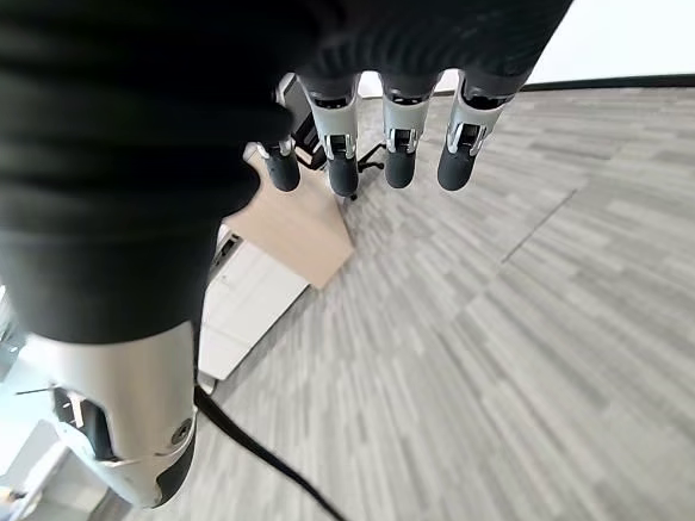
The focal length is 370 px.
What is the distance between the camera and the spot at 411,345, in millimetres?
1391

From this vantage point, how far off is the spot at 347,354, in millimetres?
1704

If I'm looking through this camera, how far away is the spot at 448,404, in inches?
43.4

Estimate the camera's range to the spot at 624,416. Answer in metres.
0.763

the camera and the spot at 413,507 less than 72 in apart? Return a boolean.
true

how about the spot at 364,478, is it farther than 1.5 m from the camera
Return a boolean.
false

